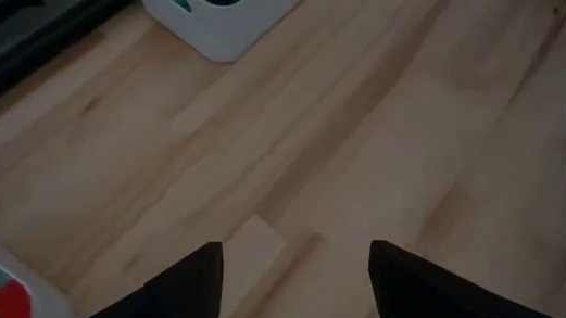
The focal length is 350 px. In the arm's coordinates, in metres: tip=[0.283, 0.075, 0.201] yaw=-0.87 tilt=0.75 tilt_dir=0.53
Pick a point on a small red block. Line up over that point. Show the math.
Small red block: pixel (8, 303)
Spot straight below the gripper: (243, 311)
Offset right in the picture: about -0.157 m
Offset up in the picture: about -0.002 m
Picture right, in the arm's axes = (cos(yaw), sin(yaw)) = (cos(-0.87), sin(-0.87)) = (0.645, -0.764)
Picture up, in the arm's axes = (-sin(yaw), cos(yaw)) = (0.764, 0.645)
Move = offset right * picture right + offset up * picture up = -0.157 * (0.645, -0.764) + (-0.002) * (0.764, 0.645) = (-0.103, 0.119) m
Target = tip + move = (0.283, 0.075) + (-0.103, 0.119) = (0.180, 0.194) m
Distance to move = sqrt((-0.103)^2 + 0.119^2) = 0.157 m
Lined up before the move (within 0.02 m)? 0.157 >= 0.02, so no
